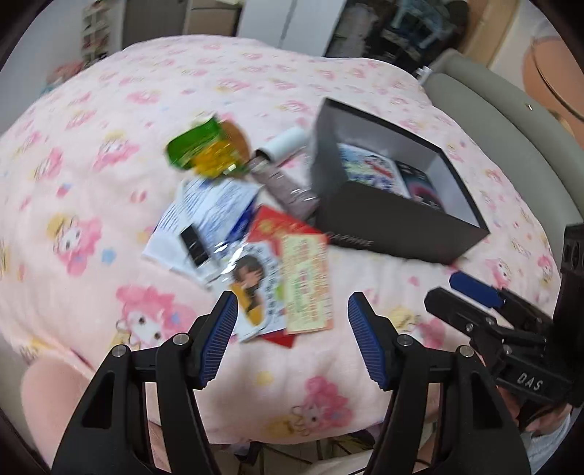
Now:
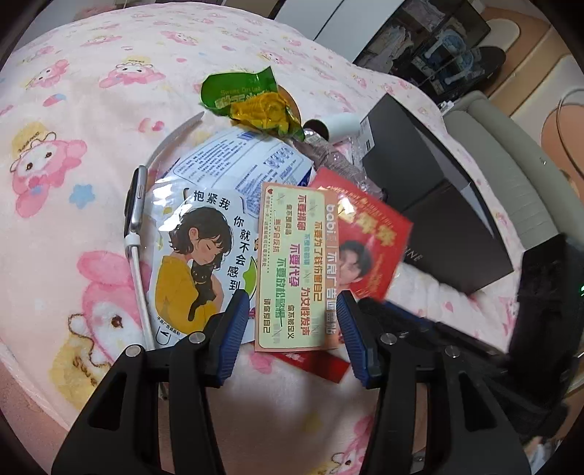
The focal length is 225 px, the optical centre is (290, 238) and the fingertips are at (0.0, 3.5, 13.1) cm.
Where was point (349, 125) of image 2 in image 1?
[294, 140]
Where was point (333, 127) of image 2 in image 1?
[278, 149]
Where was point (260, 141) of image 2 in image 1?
[213, 187]
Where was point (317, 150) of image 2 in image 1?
[262, 177]
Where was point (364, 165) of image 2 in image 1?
[311, 172]
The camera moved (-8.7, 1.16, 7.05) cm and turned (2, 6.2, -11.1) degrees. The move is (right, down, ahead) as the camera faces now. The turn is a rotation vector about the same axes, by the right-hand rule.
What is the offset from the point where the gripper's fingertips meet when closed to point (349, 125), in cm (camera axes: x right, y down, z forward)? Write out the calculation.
Match in image 1: (294, 140)
Lens distortion: too large to triangulate
Depth ≈ 28.4 cm
Right of the camera ≈ 8.4 cm
Down from the camera ≈ -16.1 cm
Offset = (right, down, depth) - fingertips = (8.4, -16.1, 28.4) - (0.0, 3.5, 13.1) = (8.4, -19.6, 15.3) cm
Between the fingers? no
